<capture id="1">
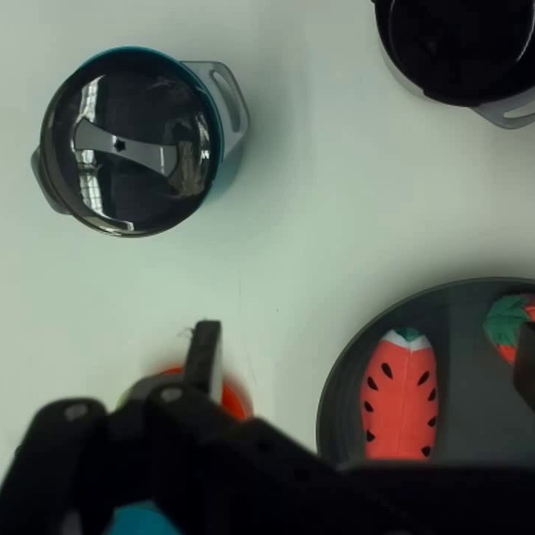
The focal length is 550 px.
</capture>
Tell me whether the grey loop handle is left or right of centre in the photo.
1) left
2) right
2

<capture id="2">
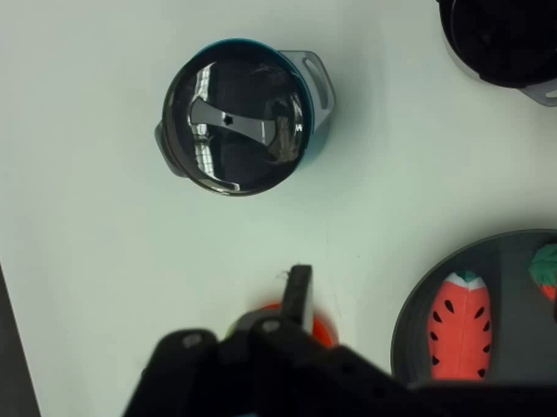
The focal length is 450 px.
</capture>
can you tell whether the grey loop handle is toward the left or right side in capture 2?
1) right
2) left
1

